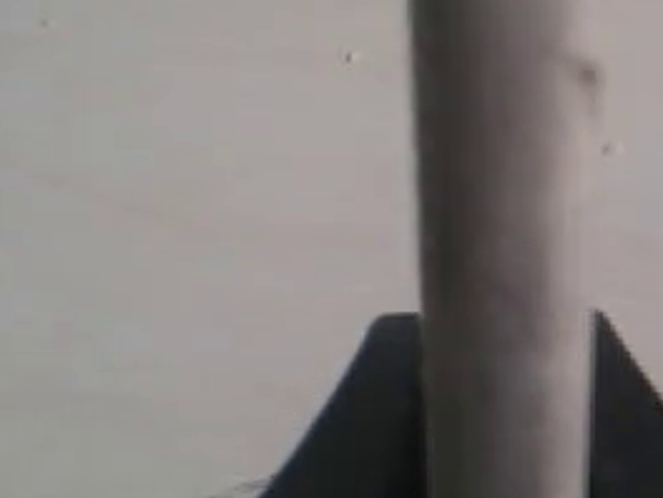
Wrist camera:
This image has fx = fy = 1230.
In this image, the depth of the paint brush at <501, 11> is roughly 6.4 cm.
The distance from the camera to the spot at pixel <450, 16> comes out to 6.5 cm.
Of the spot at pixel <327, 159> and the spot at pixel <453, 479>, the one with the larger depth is the spot at pixel <327, 159>.
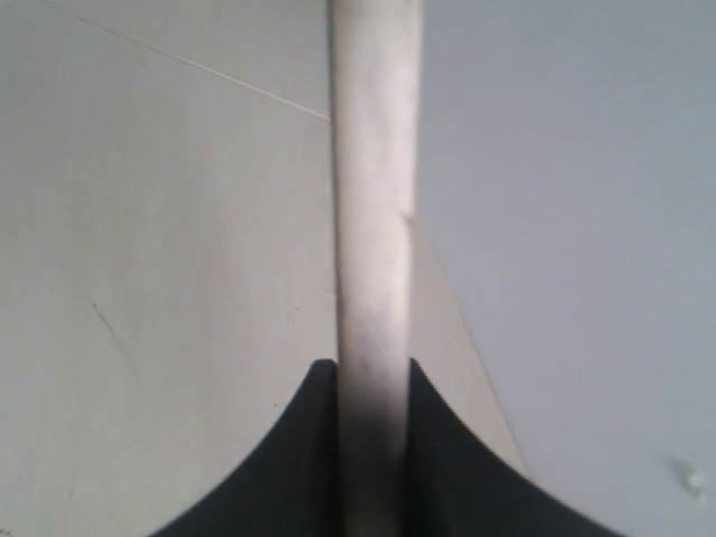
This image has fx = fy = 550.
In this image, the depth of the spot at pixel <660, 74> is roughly 44.1 cm.
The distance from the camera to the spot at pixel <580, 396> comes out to 45.1 cm.
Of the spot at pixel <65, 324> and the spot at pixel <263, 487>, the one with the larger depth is the spot at pixel <65, 324>.
